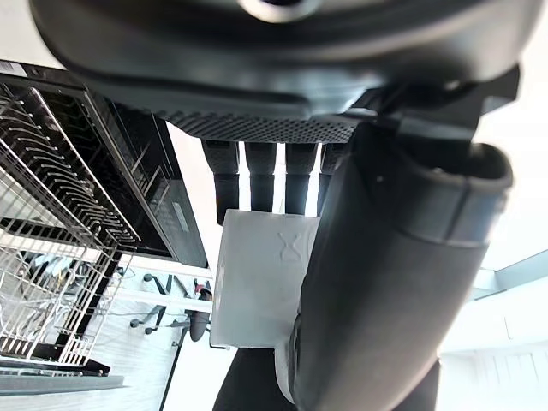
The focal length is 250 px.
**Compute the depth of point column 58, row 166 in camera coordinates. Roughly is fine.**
approx. 18 in

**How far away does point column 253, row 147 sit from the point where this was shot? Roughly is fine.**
approx. 5 in

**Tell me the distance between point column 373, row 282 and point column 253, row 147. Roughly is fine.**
approx. 4 in

